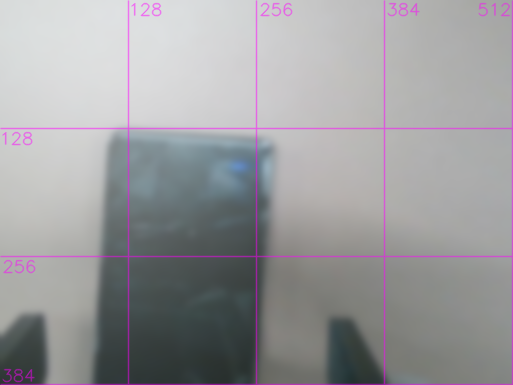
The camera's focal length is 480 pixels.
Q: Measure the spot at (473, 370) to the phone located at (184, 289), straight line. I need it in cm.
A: approximately 13.5 cm
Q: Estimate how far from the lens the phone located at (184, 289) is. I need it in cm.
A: approximately 20.6 cm
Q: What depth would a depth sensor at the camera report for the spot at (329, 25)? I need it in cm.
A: approximately 20.6 cm
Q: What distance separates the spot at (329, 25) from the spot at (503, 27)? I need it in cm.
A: approximately 7.5 cm
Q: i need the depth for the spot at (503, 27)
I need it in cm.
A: approximately 20.9 cm
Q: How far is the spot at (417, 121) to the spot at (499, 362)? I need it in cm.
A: approximately 11.4 cm
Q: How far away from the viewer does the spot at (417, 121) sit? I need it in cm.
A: approximately 21.3 cm
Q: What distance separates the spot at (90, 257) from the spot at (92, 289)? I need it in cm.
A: approximately 1.5 cm
